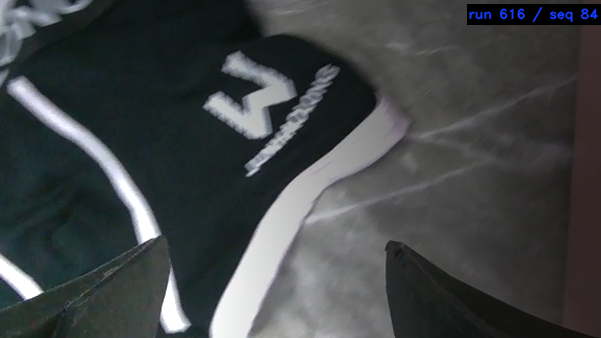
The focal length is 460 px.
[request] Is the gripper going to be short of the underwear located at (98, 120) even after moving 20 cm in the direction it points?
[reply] No.
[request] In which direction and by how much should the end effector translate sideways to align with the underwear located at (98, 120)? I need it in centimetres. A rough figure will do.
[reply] Left by 9 cm.
